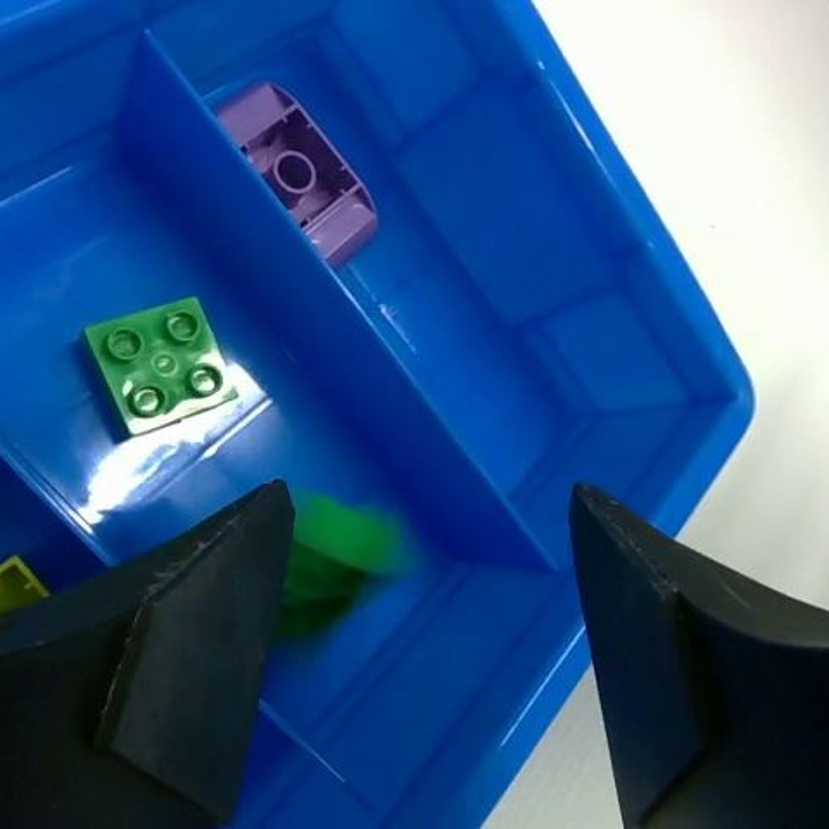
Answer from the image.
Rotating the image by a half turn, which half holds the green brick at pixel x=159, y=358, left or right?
right

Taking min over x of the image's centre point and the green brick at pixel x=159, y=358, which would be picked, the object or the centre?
the object

